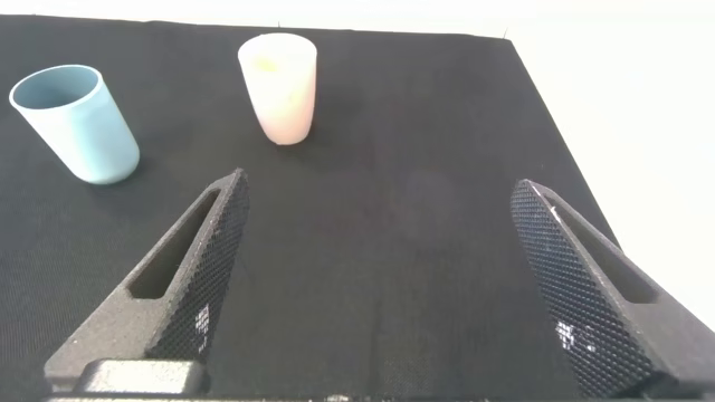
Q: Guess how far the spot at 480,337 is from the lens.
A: Somewhere near 310 millimetres.
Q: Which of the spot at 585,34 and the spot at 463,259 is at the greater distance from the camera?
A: It would be the spot at 585,34.
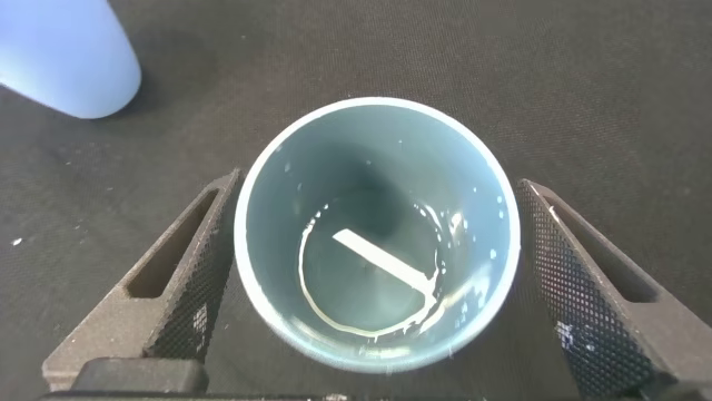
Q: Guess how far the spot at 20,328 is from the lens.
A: Somewhere near 180 millimetres.
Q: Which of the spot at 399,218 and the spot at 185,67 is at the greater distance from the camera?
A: It would be the spot at 185,67.
